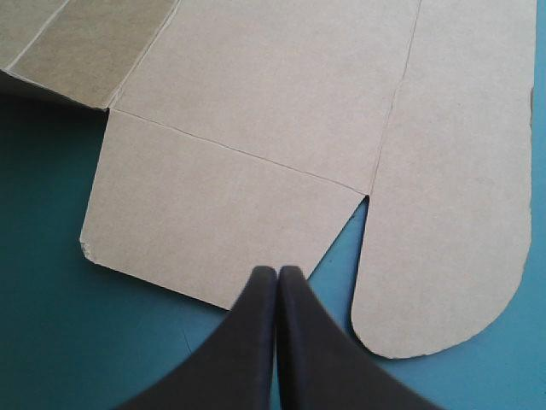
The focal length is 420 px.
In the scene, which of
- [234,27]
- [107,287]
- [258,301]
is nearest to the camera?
[258,301]

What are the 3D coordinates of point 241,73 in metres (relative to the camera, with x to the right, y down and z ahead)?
(-0.023, -0.082, 0.312)

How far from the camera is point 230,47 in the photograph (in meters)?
0.324

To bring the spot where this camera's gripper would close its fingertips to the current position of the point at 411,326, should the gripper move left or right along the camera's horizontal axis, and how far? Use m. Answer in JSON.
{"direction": "right", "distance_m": 0.074}

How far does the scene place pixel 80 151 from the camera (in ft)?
0.904

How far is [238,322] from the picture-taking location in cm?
8.7

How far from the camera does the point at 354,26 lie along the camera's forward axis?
34.5 centimetres

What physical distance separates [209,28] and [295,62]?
0.242ft

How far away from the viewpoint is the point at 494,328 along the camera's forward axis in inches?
9.25

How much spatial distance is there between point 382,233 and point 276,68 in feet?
0.479

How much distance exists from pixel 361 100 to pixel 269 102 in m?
0.067

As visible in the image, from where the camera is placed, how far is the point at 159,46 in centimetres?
32.1

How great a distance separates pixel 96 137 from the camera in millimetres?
281

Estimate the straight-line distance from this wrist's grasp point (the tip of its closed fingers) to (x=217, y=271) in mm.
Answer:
126

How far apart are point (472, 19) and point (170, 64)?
247mm

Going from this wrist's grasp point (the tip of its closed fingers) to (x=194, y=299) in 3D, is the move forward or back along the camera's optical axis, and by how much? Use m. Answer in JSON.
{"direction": "forward", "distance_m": 0.115}

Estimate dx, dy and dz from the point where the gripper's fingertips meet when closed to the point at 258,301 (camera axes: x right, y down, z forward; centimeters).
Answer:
(-0.4, -0.6, -2.7)

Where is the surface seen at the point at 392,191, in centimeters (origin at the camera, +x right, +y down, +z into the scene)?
(7.6, 0.4, 26.9)

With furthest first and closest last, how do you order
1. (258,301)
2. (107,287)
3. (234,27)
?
(234,27) > (107,287) > (258,301)

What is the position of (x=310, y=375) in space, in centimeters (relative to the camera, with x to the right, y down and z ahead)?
(0.6, 3.1, 6.9)

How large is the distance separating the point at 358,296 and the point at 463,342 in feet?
0.194

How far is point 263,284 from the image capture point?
10.4cm

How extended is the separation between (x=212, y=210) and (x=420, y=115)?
0.160m

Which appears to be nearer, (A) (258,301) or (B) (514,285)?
(A) (258,301)

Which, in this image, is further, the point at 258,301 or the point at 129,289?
the point at 129,289

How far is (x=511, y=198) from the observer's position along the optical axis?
0.886 feet
